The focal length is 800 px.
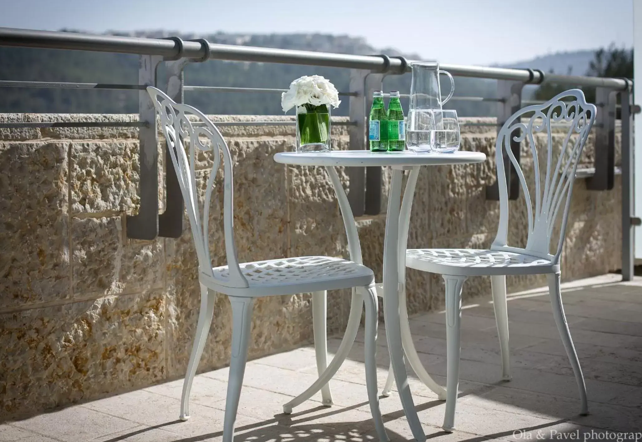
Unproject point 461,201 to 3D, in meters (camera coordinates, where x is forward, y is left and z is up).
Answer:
(3.94, -0.69, 0.09)

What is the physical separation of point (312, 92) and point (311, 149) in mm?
167

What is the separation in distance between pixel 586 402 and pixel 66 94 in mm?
22791

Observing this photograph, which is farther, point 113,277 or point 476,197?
point 476,197

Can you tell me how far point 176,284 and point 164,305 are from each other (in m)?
0.09

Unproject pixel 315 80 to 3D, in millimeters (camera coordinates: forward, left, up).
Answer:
(2256, 15, 393)

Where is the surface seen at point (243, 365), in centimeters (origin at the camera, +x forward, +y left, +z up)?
(202, 19, -36)

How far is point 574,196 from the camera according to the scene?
15.2 ft

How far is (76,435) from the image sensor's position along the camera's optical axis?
2198mm

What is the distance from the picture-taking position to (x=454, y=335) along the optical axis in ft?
7.32

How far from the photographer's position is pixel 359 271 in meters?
2.16

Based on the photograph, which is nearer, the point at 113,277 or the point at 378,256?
the point at 113,277

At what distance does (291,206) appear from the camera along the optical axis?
10.3 feet

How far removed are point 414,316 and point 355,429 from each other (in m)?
1.53

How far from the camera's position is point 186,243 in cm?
278

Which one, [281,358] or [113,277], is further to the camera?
[281,358]

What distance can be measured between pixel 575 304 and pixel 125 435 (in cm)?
253

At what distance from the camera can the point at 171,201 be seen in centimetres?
260

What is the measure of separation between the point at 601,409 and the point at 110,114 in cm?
172

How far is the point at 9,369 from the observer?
2.32m

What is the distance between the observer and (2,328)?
230cm

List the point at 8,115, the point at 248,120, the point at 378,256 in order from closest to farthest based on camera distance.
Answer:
the point at 8,115, the point at 248,120, the point at 378,256

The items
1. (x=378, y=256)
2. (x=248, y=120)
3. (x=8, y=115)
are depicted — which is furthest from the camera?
(x=378, y=256)
